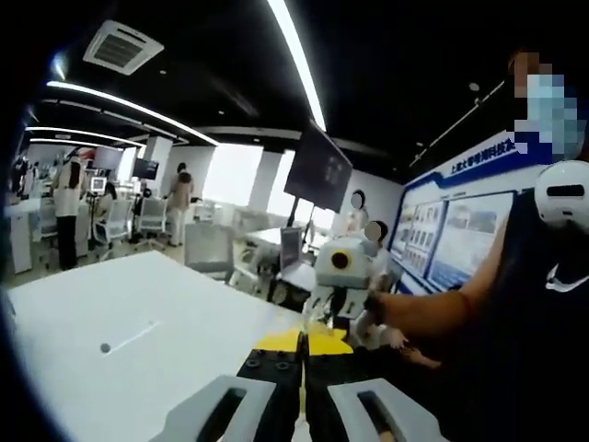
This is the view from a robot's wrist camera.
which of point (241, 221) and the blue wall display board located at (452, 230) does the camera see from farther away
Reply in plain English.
Seen from the camera, of point (241, 221) and the blue wall display board located at (452, 230) the further one is point (241, 221).
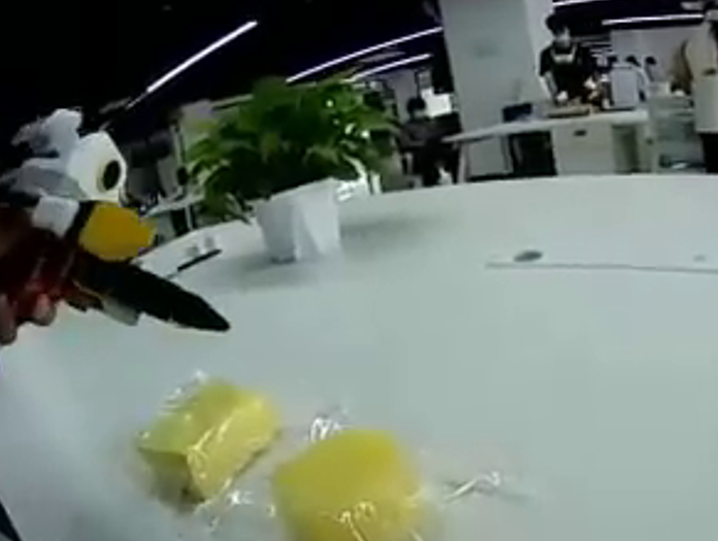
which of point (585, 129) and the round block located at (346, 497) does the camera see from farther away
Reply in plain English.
Seen from the camera, of point (585, 129) and the round block located at (346, 497) the further one is point (585, 129).
